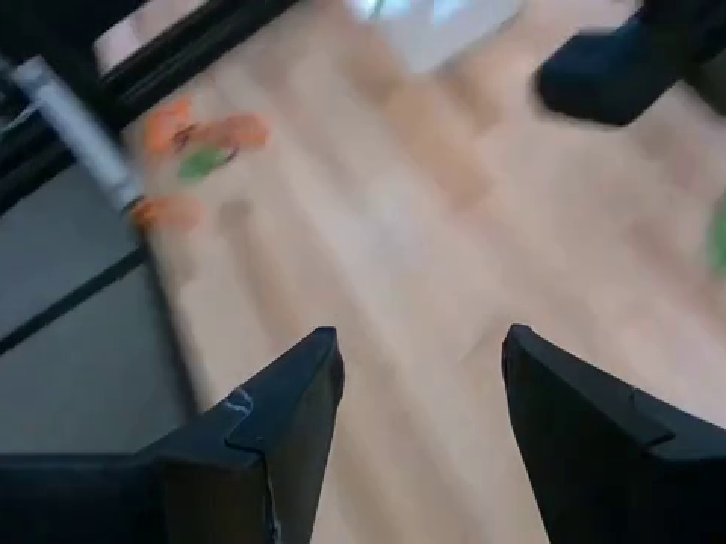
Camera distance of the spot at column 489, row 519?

Estimated at 28.3 centimetres.

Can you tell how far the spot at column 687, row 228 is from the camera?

It's roughly 30.2 centimetres from the lens.

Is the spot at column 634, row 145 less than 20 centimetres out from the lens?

no

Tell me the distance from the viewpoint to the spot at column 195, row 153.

I'd estimate 49.7 centimetres.

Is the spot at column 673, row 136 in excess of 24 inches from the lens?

no

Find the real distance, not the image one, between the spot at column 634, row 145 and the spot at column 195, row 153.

approx 39.2 centimetres

